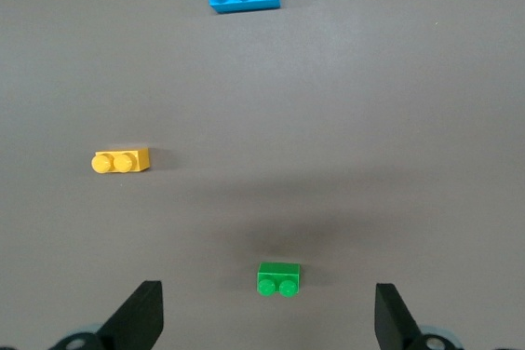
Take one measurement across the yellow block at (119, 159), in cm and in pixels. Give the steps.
Physical size ≈ 3.4 cm
Edges: (119, 149), (121, 172)
Apparent size = √((121 - 119)² + (172 - 149)²) = 23 px
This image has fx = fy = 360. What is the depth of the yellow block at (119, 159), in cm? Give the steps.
Depth = focal length × physical size / apparent size = 360 × 3.4 / 23 = 53.2 cm
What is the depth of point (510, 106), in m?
0.533
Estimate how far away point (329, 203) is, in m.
0.561
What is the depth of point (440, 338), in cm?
10.8
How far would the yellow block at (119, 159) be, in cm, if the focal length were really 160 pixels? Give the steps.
Depth = focal length × physical size / apparent size = 160 × 3.4 / 23 = 23.7 cm
